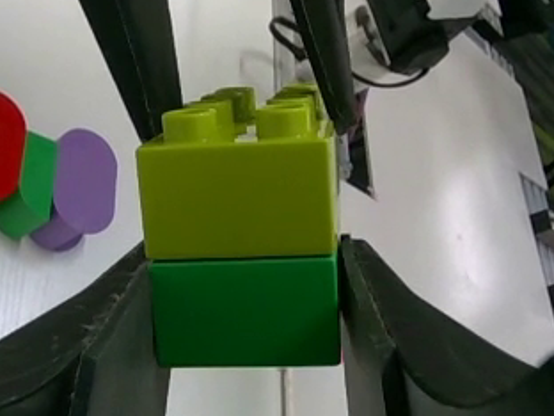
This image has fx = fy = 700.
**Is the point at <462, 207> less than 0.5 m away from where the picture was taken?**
No.

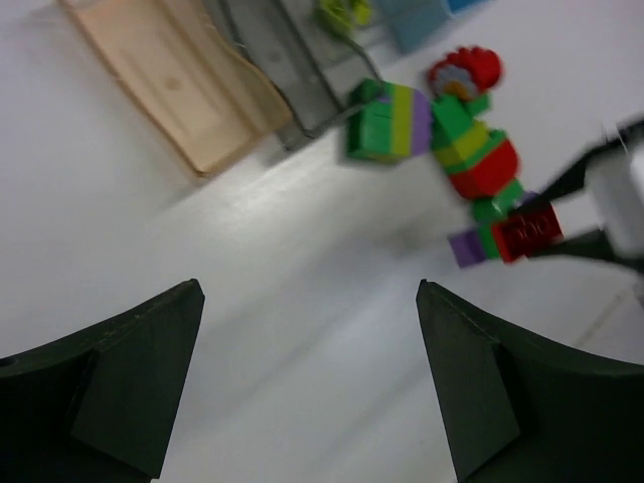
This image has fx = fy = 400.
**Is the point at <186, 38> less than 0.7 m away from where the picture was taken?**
Yes.

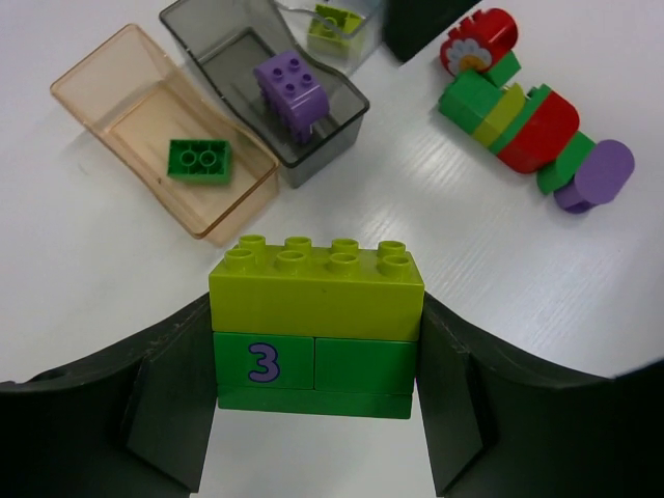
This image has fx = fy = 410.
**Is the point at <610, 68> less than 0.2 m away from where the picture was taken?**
No.

